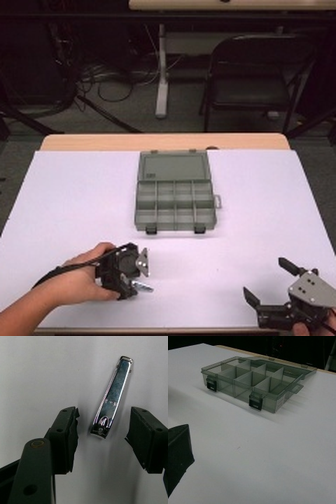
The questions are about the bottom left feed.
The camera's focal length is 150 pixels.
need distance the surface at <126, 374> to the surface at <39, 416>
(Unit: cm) roughly 6.8 cm
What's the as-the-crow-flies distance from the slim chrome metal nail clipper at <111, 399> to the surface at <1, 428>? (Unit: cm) roughly 8.5 cm
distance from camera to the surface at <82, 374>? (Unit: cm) roughly 10.7 cm
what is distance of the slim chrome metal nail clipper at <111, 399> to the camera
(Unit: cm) roughly 10.0 cm
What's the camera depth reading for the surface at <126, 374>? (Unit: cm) roughly 10.0 cm
